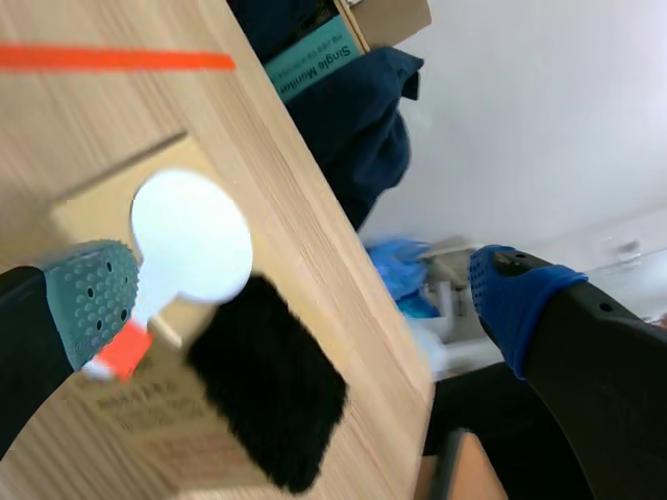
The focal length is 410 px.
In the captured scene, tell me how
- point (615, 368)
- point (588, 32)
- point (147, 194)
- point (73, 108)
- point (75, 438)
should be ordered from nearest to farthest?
point (615, 368) < point (147, 194) < point (75, 438) < point (73, 108) < point (588, 32)

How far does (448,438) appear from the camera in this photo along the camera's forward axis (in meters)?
0.624

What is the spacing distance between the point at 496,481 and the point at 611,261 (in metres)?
1.913

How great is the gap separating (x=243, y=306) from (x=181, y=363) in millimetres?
43

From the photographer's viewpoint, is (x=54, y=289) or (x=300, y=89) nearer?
(x=54, y=289)

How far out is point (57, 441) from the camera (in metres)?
0.217

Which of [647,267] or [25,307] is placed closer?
[25,307]

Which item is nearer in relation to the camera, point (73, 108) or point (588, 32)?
point (73, 108)

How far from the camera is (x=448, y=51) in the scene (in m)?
1.149

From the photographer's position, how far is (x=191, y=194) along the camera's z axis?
0.703 feet

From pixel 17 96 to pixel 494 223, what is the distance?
2.039m

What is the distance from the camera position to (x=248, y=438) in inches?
7.36

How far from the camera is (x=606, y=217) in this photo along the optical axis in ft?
6.720

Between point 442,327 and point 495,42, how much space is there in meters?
1.674

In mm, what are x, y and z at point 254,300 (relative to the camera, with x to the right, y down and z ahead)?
(-46, 28, 220)

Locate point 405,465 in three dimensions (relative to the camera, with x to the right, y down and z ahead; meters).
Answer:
(0.078, 0.257, 0.478)

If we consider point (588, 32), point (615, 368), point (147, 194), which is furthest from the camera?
point (588, 32)

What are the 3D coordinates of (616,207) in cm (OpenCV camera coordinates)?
(136.1, -19.7, 198.4)

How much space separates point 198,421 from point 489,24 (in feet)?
3.973

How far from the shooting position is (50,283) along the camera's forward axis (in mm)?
79

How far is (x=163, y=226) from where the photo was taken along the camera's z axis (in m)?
0.193

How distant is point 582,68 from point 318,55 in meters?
1.038

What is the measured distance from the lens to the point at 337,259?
517 millimetres
